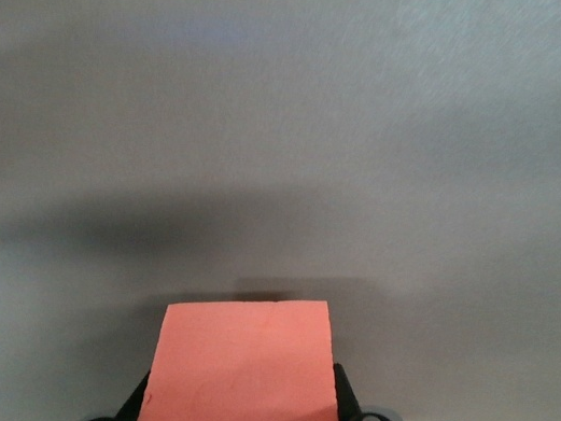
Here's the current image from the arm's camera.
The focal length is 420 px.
range the surface at (279, 85) to the surface at (108, 243):
11cm
lens-to-surface at (135, 18) distance:
18cm
the surface at (17, 59) z-depth:
18cm
depth of the surface at (319, 141):
18cm
